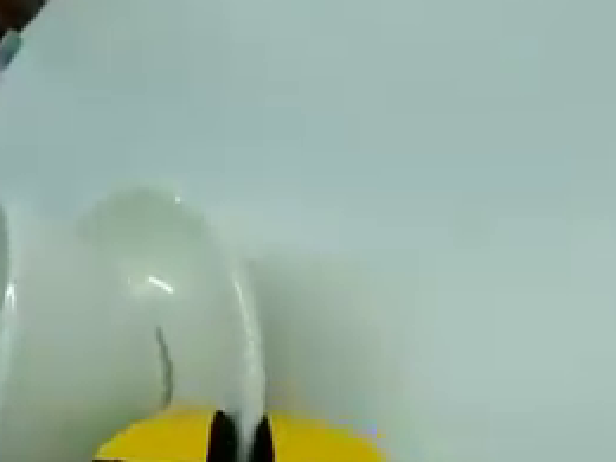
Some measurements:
Determine whether the white bench at (605, 79) is positioned farther from the camera than point (15, 183).
A: No B: Yes
A: No
Determine whether point (337, 299) is positioned farther from the camera than point (351, 418).
A: Yes B: No
A: Yes
Determine whether point (482, 290) is positioned farther from the camera than point (200, 8).
A: No B: Yes
A: No
